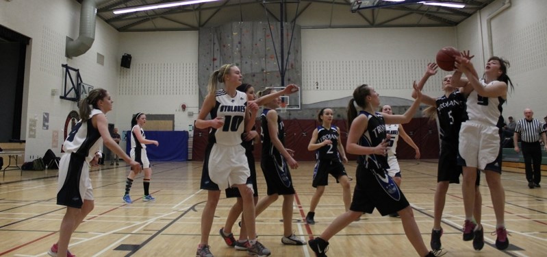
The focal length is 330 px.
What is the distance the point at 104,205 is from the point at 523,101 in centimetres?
1764

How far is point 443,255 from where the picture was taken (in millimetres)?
3104

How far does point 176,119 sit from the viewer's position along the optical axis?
67.8ft

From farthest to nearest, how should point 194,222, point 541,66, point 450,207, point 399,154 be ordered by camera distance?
point 399,154 → point 541,66 → point 450,207 → point 194,222

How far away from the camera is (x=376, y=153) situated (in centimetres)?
254

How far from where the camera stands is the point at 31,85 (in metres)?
14.0

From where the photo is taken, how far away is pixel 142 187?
28.2 ft

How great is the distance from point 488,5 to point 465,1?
123 centimetres

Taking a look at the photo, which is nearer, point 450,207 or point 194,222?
point 194,222

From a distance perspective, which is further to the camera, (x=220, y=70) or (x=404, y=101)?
(x=404, y=101)

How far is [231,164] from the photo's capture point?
300 centimetres

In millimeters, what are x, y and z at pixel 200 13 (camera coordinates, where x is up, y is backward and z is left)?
(7189, -20906, 4536)

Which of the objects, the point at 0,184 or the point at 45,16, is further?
the point at 45,16

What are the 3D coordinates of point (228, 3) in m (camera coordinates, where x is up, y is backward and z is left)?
(7.73, -20.62, 2.79)

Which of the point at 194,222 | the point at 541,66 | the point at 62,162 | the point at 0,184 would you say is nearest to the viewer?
the point at 62,162

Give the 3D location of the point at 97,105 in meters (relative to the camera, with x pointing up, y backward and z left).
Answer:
(0.21, -3.04, 1.60)

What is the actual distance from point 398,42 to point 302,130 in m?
8.30

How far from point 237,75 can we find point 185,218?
2647 millimetres

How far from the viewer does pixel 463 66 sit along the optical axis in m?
3.02

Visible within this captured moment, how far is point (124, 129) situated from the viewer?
21.0 metres

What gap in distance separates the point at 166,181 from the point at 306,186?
413cm

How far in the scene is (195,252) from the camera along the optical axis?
10.8 feet

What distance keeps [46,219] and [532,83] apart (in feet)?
60.0
